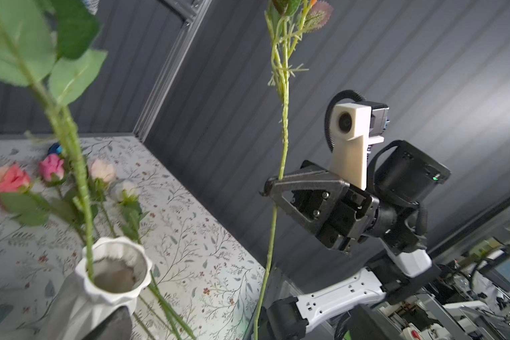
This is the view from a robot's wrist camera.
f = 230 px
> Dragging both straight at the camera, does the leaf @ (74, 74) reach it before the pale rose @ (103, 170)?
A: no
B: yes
B
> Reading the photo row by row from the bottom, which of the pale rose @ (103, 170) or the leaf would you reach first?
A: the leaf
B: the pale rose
B
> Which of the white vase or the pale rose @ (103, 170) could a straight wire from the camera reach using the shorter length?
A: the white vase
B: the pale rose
A
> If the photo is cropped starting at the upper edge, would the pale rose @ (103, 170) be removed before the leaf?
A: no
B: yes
A
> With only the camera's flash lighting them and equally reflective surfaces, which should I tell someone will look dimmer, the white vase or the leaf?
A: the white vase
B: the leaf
A
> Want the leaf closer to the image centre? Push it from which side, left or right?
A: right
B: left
B
